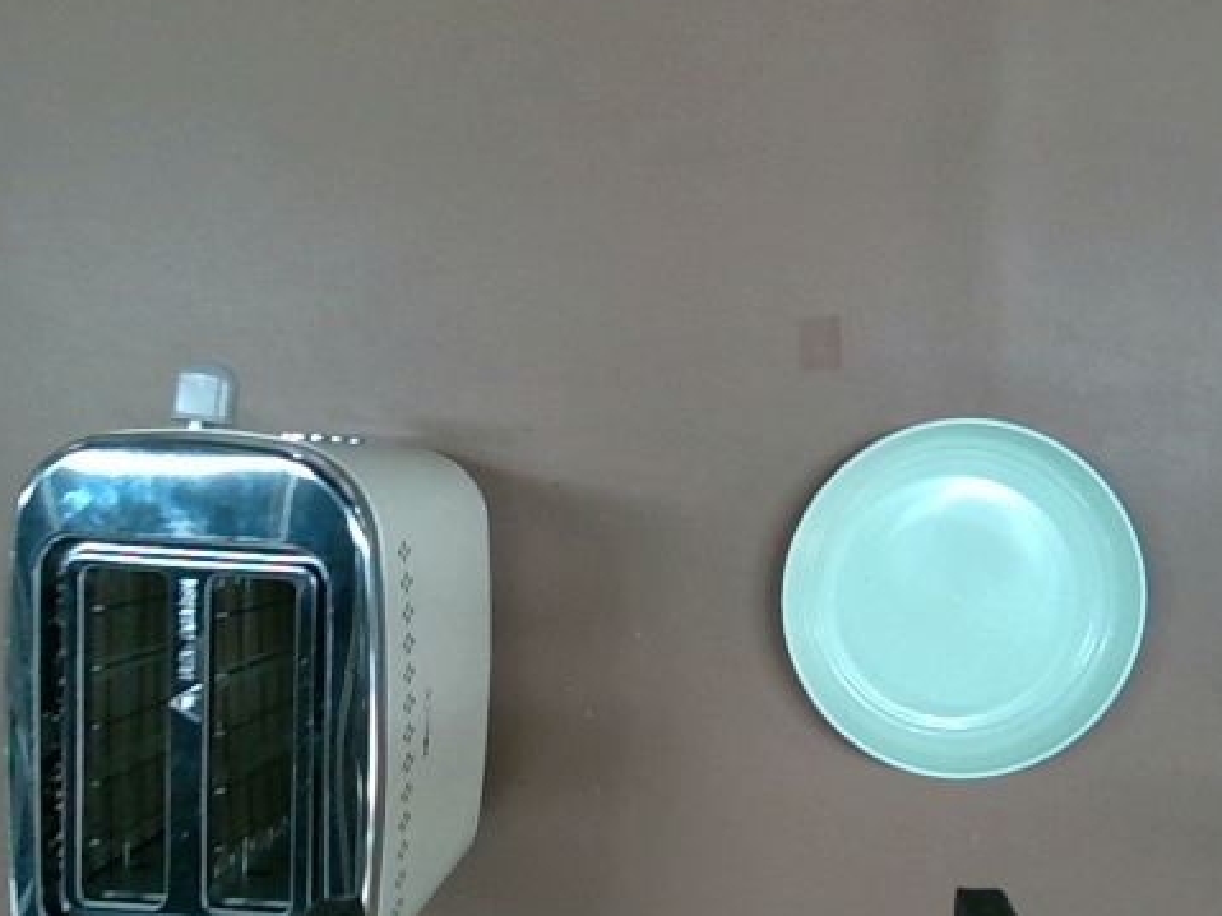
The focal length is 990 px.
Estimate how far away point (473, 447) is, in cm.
56.8
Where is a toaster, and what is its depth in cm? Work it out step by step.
Location: (248, 618)
Opposite edges: (8, 696), (485, 696)
Size in the image = 485 - 8 = 477 px
Actual size ≈ 21.0 cm
Distance from the camera = focal length × actual size / size in the image = 990 × 21.0 / 477 = 43.6 cm
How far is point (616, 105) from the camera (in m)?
0.55
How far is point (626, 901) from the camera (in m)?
0.58
